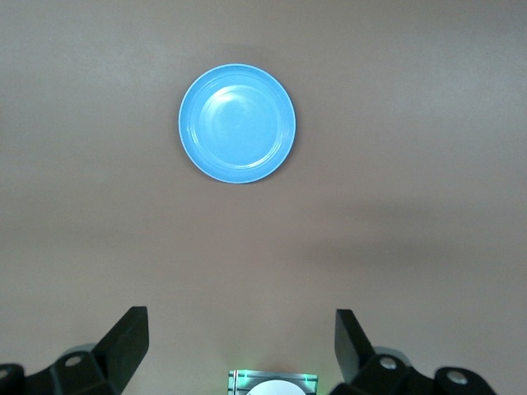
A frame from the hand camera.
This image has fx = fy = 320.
How wide should I open the fingers to get around the plate at (236,113) (inches)?

7.8 in

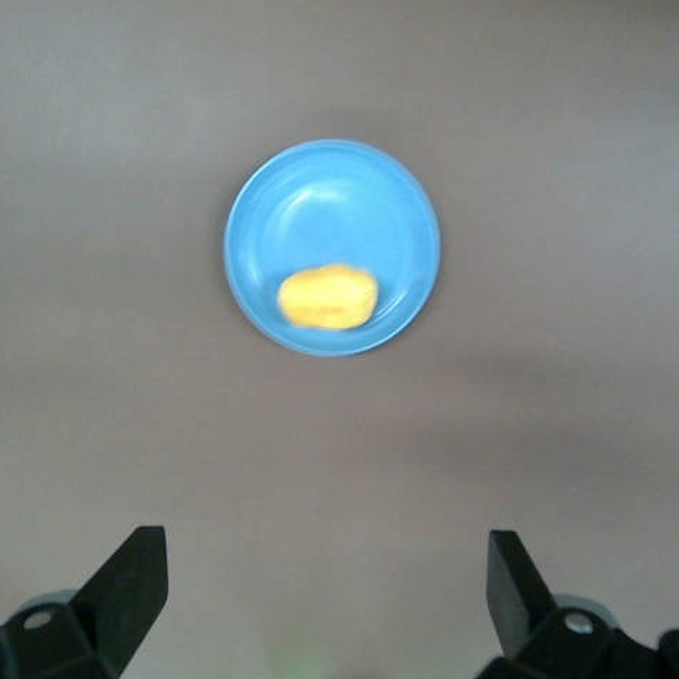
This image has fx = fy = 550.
How wide should I open the fingers to get around the potato at (334,296) (inches)?

2.3 in

